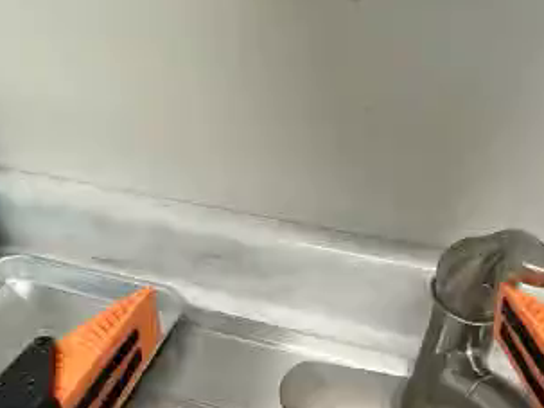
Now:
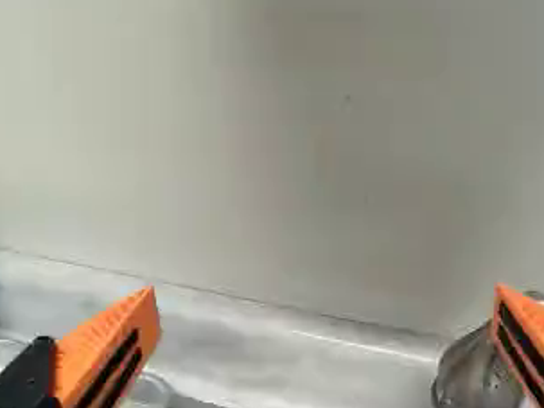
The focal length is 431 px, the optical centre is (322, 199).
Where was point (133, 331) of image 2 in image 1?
on the gripper
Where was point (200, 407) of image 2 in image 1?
[211, 316]
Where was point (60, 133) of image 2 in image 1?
[62, 45]
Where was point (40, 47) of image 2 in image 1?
out of view
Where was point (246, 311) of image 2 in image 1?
[254, 225]
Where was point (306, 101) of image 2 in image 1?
[312, 3]
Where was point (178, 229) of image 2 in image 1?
[185, 143]
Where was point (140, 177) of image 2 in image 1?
[145, 89]
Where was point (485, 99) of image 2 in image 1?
out of view
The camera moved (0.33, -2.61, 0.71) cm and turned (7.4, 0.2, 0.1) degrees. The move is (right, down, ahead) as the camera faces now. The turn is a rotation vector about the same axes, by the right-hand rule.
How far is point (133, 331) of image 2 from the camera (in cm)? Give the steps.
In image 1: it moves with the camera, so can't triangulate
Depth ≈ 16.2 cm
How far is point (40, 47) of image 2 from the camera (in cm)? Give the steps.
In image 1: out of view, so can't triangulate
Depth ≈ 33.0 cm
